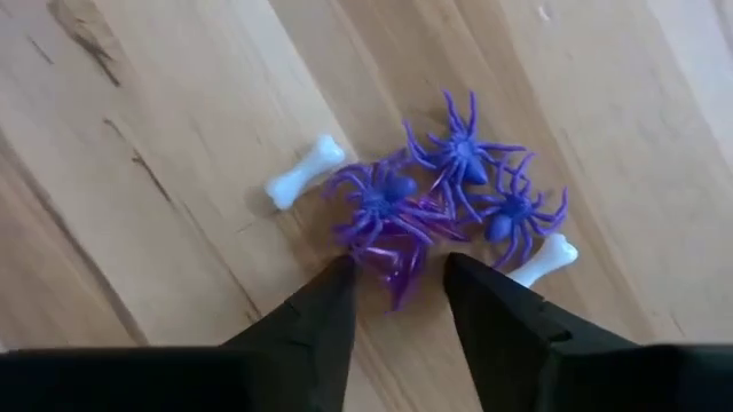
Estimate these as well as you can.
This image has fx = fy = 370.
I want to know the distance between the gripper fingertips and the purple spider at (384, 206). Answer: approximately 2 cm
